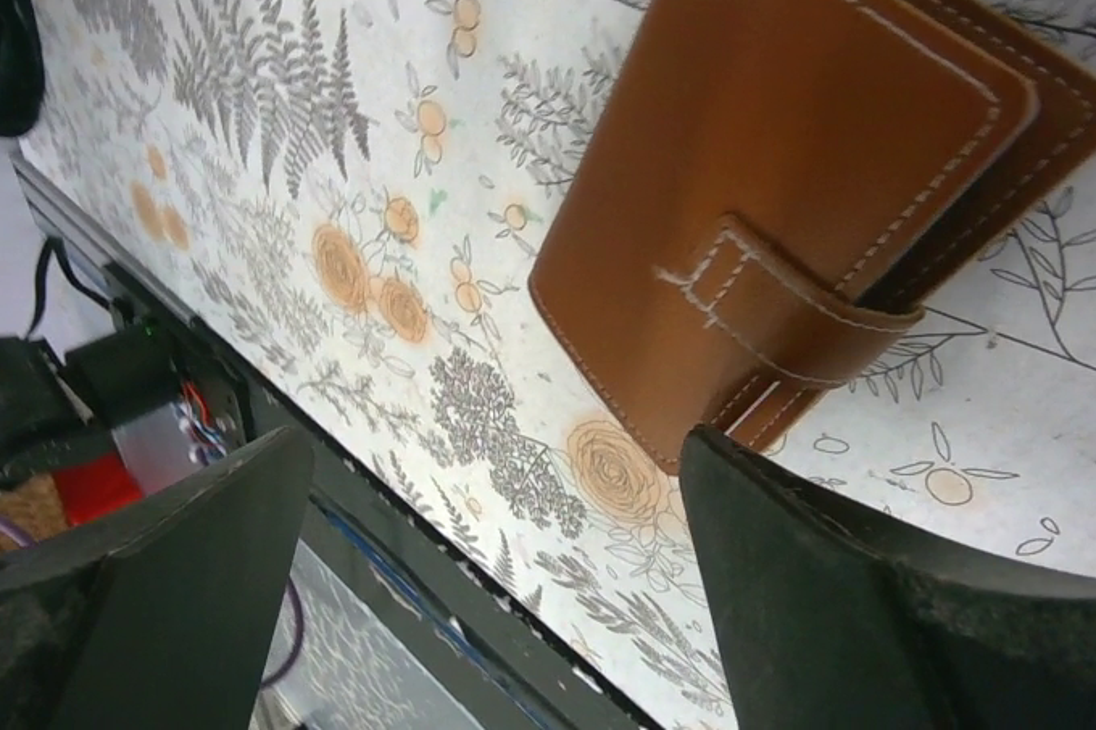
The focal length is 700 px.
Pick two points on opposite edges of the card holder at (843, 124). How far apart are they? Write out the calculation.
Real size: about 7.0 cm
Edge pixels: (643, 22), (919, 314)
Apparent size = sqrt((919 - 643)^2 + (314 - 22)^2) = 402 px
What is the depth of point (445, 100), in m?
0.213
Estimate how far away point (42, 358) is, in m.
0.437
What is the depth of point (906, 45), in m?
0.098
